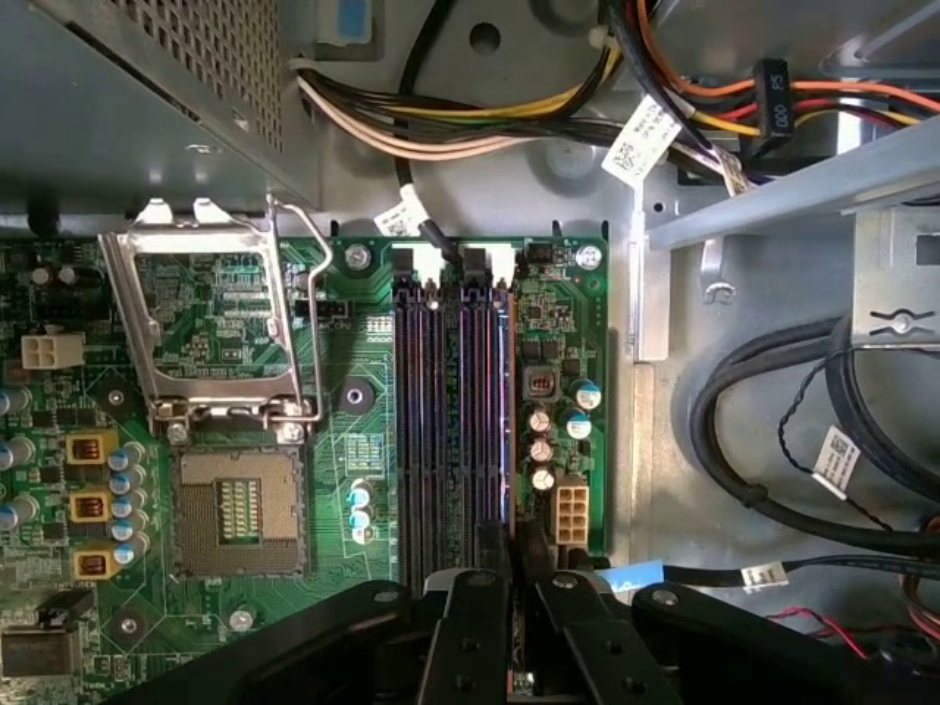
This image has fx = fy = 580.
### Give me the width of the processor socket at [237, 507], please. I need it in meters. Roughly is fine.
Looks like 0.04 m.

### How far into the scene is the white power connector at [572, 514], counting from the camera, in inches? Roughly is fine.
Looks like 7 in.

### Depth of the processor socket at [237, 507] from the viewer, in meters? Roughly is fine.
Its depth is about 0.18 m.

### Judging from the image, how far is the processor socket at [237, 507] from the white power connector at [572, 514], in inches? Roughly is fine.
That's roughly 4 in.

